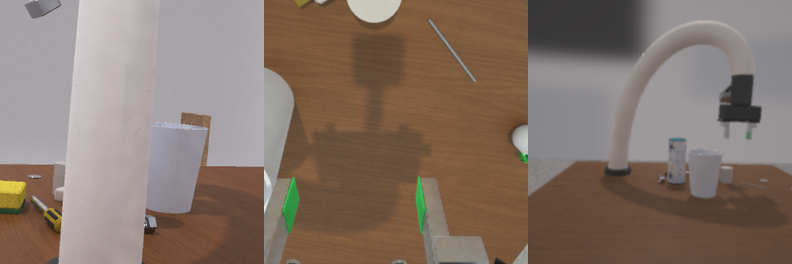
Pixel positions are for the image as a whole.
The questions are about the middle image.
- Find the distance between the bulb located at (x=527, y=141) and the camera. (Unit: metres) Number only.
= 0.288
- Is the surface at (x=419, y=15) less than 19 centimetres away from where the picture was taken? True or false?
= false
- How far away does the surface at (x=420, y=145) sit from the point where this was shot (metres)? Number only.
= 0.319
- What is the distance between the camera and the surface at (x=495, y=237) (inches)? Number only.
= 16.2
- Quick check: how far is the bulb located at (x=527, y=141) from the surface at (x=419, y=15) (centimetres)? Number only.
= 15.0
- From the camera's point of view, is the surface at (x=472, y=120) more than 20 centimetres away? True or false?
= true
